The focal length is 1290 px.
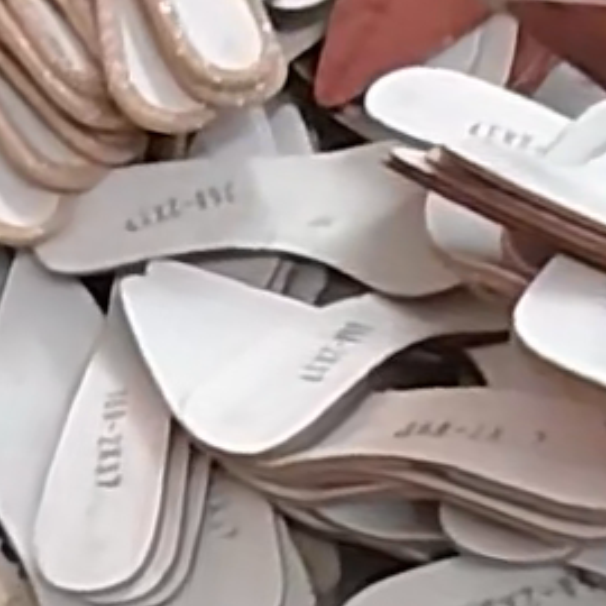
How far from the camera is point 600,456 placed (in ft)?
1.283

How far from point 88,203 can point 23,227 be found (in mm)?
33

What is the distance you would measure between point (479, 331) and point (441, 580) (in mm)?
122

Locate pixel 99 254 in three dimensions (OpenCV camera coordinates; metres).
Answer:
(-0.088, -0.021, 0.551)

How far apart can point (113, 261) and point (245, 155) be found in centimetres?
7.8

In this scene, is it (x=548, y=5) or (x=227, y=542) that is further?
(x=548, y=5)

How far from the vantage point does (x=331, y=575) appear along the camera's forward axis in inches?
19.34

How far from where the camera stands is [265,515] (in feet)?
1.609

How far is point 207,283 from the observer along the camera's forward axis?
541mm

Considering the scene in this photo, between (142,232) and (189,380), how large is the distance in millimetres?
95

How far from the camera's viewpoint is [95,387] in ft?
1.747

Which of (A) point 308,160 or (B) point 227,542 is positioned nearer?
(B) point 227,542

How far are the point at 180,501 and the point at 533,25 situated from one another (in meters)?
0.264

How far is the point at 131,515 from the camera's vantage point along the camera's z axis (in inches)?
19.03

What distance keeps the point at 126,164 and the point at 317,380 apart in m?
0.152

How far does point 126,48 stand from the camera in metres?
0.512

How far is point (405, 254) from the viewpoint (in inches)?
21.67

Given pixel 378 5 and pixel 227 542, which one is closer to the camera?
pixel 227 542

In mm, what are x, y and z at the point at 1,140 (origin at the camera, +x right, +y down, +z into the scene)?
(-134, -72, 561)

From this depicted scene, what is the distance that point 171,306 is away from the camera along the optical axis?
20.75 inches

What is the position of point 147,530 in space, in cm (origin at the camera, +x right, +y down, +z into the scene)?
(-5.8, 8.4, 47.9)
